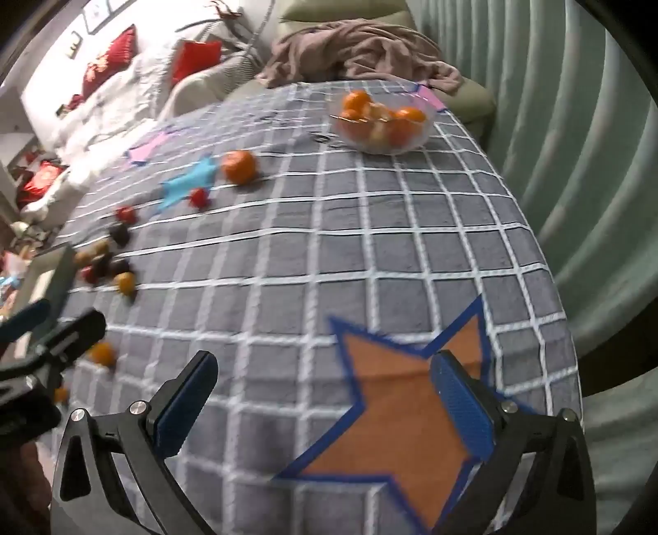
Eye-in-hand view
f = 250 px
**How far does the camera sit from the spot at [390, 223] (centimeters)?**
Maybe 20.0 centimeters.

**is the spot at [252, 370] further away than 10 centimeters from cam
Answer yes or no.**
yes

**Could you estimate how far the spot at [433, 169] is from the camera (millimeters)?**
238 millimeters from the camera.

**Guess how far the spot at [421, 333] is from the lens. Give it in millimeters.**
I'd say 149 millimeters.

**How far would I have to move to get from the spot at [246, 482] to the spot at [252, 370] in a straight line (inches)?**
roughly 2.9 inches

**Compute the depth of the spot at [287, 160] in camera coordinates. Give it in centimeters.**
27.0 centimeters.

